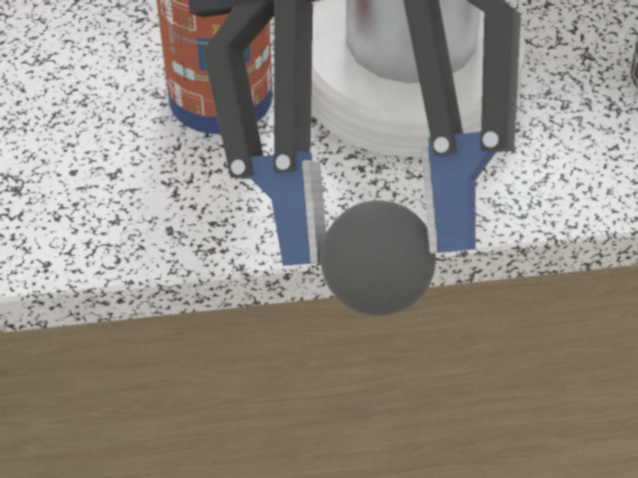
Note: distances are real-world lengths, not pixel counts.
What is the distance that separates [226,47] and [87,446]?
1.368 meters

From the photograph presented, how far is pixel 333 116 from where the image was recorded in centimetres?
85.1

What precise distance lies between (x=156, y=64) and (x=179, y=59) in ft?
0.257

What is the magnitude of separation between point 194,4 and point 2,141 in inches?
16.19

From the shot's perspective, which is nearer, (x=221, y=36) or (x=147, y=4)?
(x=221, y=36)

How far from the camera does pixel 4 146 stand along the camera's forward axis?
86.3 centimetres

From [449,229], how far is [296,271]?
35.6 cm

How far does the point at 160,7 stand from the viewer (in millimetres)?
813

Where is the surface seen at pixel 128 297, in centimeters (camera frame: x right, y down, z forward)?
(-10.2, 3.1, 80.5)

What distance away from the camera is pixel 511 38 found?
1.469 ft

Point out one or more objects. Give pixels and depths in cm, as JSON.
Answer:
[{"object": "ball", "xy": [378, 258], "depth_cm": 45.0}]

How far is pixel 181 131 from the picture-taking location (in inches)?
34.24

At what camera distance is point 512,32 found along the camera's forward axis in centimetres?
44.8

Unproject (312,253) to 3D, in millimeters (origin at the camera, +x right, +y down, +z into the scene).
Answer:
(-2, 4, 468)

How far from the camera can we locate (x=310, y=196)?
46.8 centimetres

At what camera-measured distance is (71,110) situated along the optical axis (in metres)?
0.882

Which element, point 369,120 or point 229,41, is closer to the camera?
point 229,41

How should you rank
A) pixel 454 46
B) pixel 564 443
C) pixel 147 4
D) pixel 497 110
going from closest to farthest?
1. pixel 497 110
2. pixel 454 46
3. pixel 147 4
4. pixel 564 443
